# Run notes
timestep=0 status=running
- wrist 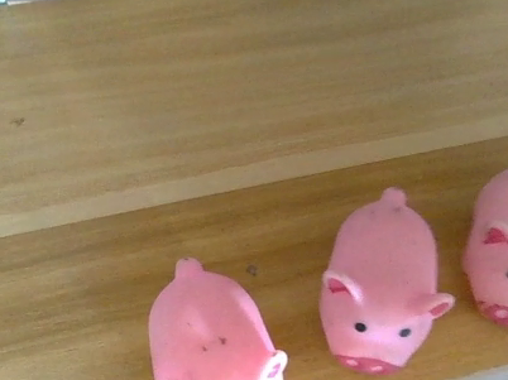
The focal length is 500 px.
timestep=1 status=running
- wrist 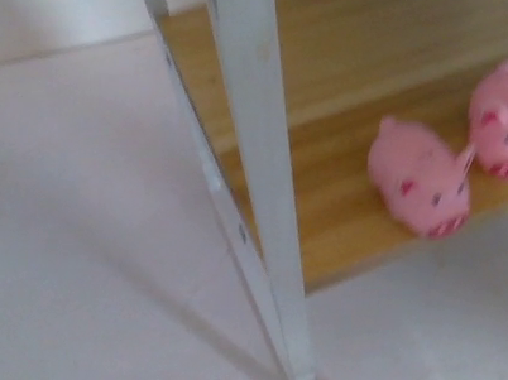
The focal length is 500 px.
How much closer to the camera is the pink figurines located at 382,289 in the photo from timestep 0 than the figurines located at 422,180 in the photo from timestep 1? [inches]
2.2 in

